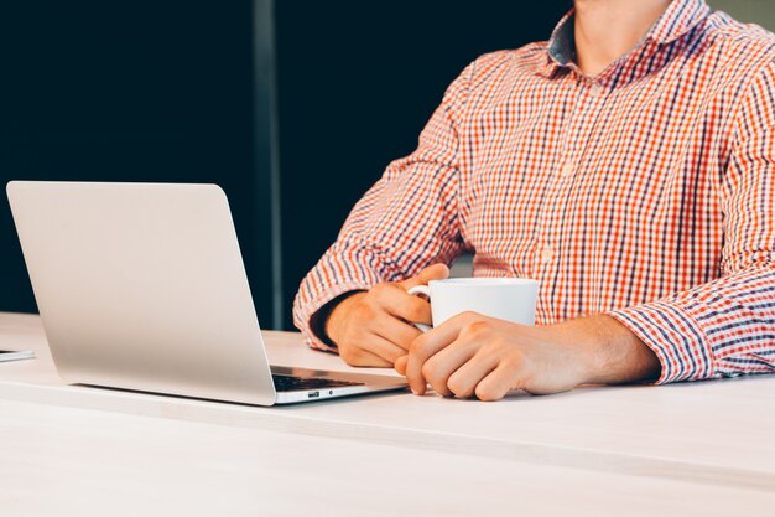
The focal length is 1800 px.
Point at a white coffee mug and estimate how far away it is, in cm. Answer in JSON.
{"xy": [480, 299], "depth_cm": 166.3}
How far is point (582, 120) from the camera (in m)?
2.219
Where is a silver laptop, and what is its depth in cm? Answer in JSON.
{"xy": [156, 293], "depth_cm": 154.8}
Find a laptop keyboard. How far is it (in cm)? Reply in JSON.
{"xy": [307, 383], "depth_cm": 161.1}
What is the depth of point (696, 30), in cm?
216.1
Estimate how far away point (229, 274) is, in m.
1.487
